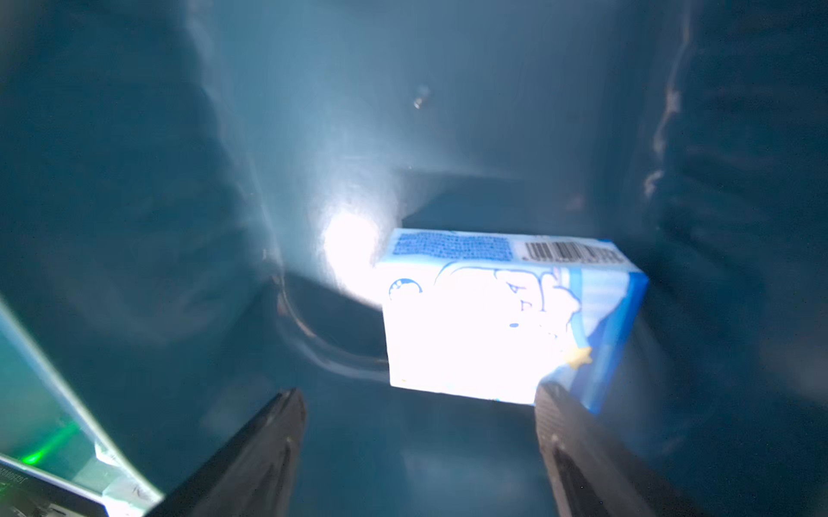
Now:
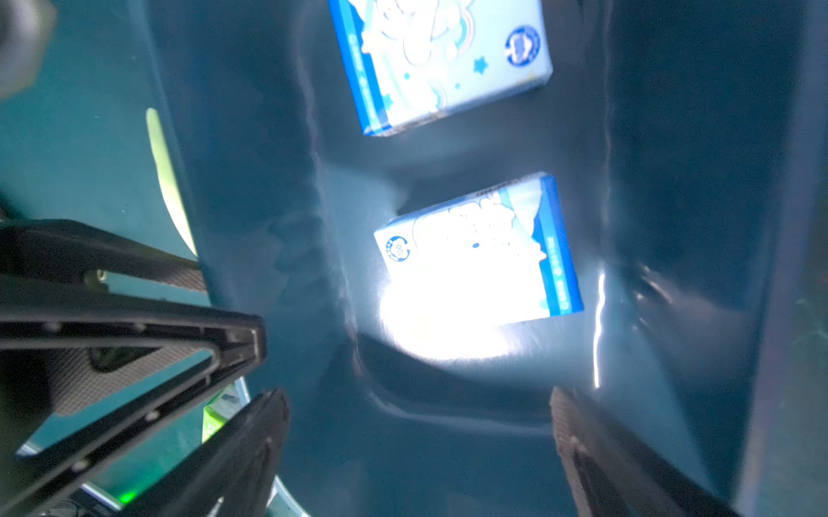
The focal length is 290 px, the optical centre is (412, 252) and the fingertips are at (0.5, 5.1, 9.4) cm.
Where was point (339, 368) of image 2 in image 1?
[257, 313]
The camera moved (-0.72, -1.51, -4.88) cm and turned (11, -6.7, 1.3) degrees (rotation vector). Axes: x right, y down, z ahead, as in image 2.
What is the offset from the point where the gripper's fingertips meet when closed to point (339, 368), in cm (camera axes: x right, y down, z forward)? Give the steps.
Match in image 1: (257, 313)
Lens distortion: small
Without the rotation = (257, 313) rotated by (-11, 6.7, -1.3) degrees = (292, 372)
Shift in x = 292 - 339 = -47 px
Pixels from centre = 292 - 412 = -120 px
Depth = (focal length * move right - pixels from centre * move ahead) / shift = (290 * (-0.72) - (-120) * (-4.88)) / (-47) = (-208.8 - 585.6) / (-47) = -794.4 / (-47) = 16.9 cm
Right of the camera ~ -4.2 cm
Down from the camera ~ 6.3 cm
From the fingertips = (right, down, depth) - fingertips = (-4.2, 6.3, 16.9) - (0.5, 5.1, 9.4) = (-4.7, 1.2, 7.5) cm
Between the fingers? no
